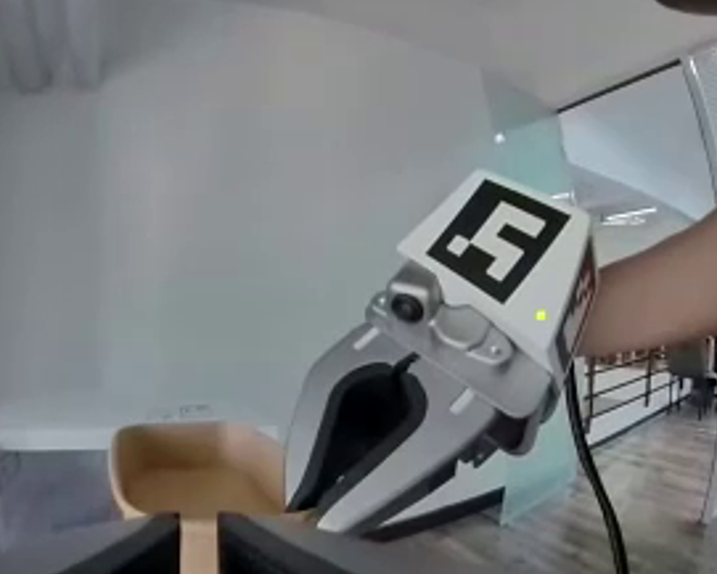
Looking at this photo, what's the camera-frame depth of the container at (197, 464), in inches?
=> Estimated at 11 in.
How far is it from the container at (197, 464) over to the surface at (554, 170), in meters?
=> Around 2.83 m, point to point.
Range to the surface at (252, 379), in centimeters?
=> 147 cm, roughly.
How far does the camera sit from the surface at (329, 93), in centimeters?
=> Around 180 cm.
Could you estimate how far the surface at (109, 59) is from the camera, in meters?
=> The depth is 1.27 m.
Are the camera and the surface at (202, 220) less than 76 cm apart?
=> Nope.
